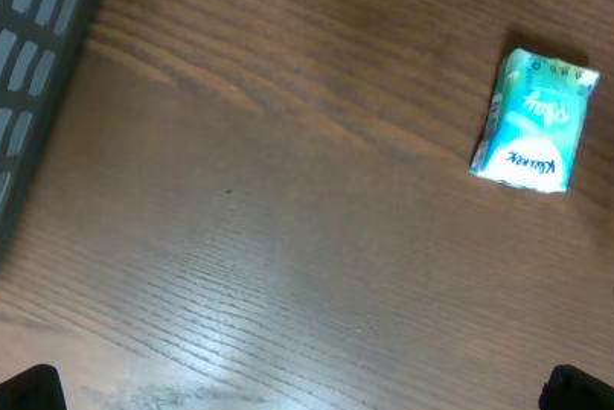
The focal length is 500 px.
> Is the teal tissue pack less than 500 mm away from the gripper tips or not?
yep
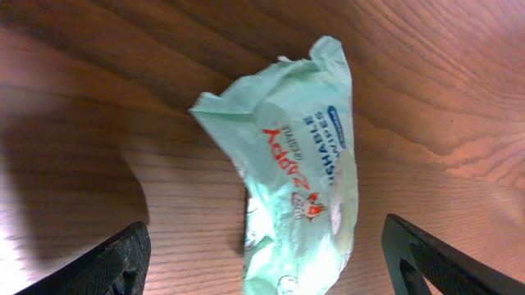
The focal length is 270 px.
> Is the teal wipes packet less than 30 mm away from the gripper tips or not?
nope
